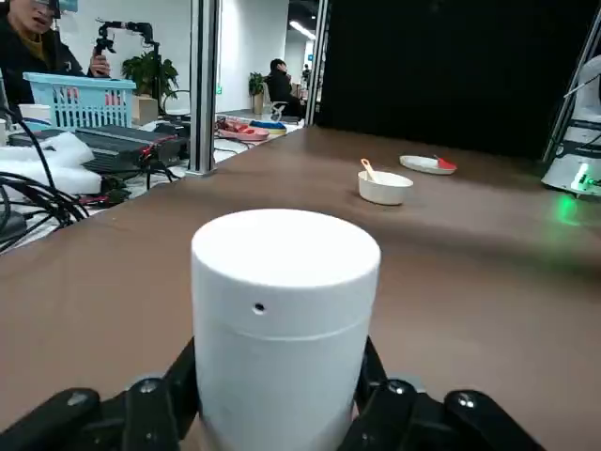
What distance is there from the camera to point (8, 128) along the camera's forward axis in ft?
2.955

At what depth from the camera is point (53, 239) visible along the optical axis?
469 mm

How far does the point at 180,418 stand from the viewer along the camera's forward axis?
0.113 metres

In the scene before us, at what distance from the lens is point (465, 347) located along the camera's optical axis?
35.9 cm

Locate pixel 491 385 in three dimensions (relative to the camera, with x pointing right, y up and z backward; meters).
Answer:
(0.165, -0.135, -0.314)

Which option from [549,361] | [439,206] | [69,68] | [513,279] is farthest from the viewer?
[69,68]

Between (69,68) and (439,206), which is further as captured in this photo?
(69,68)

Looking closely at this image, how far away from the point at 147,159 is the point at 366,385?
2.556ft

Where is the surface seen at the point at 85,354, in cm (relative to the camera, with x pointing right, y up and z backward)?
(-17.6, -10.1, -29.4)

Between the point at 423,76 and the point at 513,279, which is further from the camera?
the point at 423,76

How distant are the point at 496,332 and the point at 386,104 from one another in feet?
5.261

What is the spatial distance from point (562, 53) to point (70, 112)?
6.274 feet

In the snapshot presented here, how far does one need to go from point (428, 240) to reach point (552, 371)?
0.297m

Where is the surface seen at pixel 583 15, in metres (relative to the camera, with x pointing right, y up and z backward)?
(1.163, 0.890, -1.503)

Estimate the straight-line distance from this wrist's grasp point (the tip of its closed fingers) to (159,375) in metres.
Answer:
0.177

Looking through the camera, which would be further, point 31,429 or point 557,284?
point 557,284

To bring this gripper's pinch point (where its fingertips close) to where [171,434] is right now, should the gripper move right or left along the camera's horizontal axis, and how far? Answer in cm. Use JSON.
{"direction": "left", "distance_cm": 2.0}

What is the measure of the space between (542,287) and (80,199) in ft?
2.325

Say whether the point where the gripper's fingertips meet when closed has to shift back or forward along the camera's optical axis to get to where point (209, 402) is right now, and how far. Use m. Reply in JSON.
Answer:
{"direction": "back", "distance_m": 0.050}

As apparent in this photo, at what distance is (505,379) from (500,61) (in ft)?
5.674

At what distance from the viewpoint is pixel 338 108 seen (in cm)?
186.6

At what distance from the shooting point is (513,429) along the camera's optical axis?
87 mm

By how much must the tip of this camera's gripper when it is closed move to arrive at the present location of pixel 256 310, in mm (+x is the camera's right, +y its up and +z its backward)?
(-3, 32, 69)

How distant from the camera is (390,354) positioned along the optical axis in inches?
13.26

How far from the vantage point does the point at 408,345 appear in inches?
13.88

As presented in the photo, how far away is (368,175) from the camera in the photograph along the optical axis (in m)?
0.830

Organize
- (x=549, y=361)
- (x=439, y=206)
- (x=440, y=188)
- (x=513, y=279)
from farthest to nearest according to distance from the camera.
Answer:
(x=440, y=188), (x=439, y=206), (x=513, y=279), (x=549, y=361)
